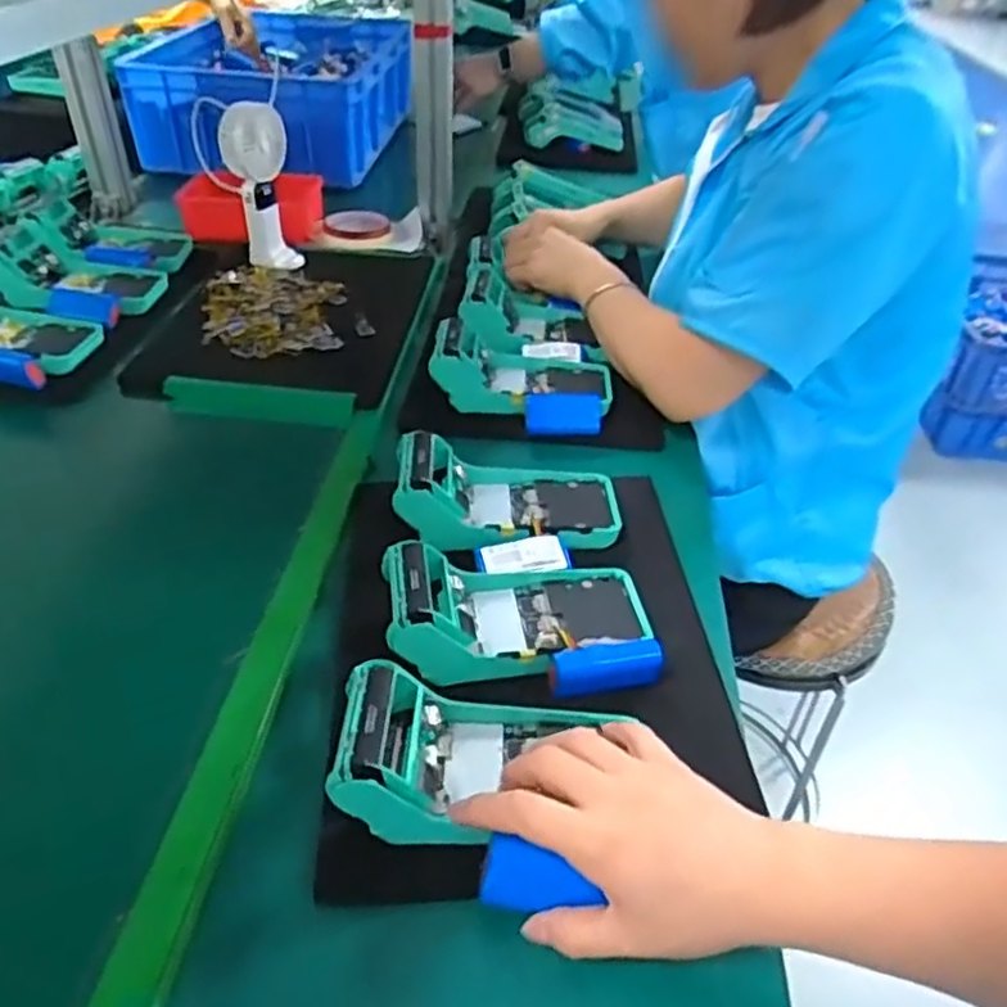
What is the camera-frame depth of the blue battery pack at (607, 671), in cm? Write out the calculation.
Edges: (548, 676), (663, 657)
Real span across the view ≈ 7.2 cm
Span in the image = √((663 - 548)² + (676 - 657)²) = 117 px
Focal length ≈ 800 px
Depth = focal length × real span / span in the image = 800 × 7.2 / 117 = 49.2 cm
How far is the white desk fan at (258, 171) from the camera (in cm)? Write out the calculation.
Edges: (246, 101), (272, 268)
Real span across the view ≈ 19.4 cm
Span in the image = √((272 - 246)² + (268 - 101)²) = 169 px
Depth = focal length × real span / span in the image = 800 × 19.4 / 169 = 91.8 cm
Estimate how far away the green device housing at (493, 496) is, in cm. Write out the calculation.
Edges: (396, 481), (619, 535)
Real span across the view ≈ 17.5 cm
Span in the image = √((619 - 396)² + (535 - 481)²) = 229 px
Depth = focal length × real span / span in the image = 800 × 17.5 / 229 = 61.1 cm
